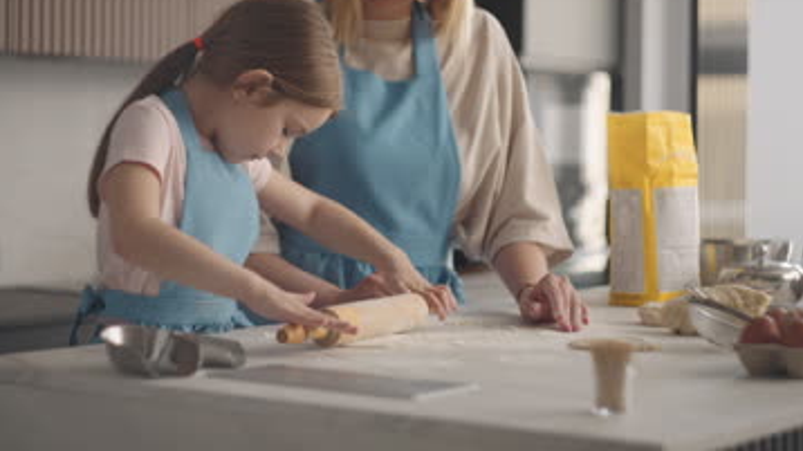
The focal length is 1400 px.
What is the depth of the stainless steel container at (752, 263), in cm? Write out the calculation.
Edges: (700, 264), (796, 264)
Physical span ~ 15.1 cm
Span in pixels = 796 - 700 = 96 px
Distance from the camera = focal length * physical span / span in pixels = 1400 * 15.1 / 96 = 220.2 cm
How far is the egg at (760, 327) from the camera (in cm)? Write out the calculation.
Edges: (741, 334), (781, 334)
Physical span ~ 3.7 cm
Span in pixels = 781 - 741 = 40 px
Distance from the camera = focal length * physical span / span in pixels = 1400 * 3.7 / 40 = 129.5 cm
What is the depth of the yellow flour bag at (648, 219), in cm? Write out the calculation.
Edges: (652, 110), (655, 302)
Physical span ~ 27.9 cm
Span in pixels = sqrt((655 - 652)**2 + (302 - 110)**2) = 192 px
Distance from the camera = focal length * physical span / span in pixels = 1400 * 27.9 / 192 = 203.4 cm
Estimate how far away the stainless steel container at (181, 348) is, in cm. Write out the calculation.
Edges: (101, 341), (246, 356)
Physical span ~ 13.1 cm
Span in pixels = sqrt((246 - 101)**2 + (356 - 341)**2) = 146 px
Distance from the camera = focal length * physical span / span in pixels = 1400 * 13.1 / 146 = 125.6 cm
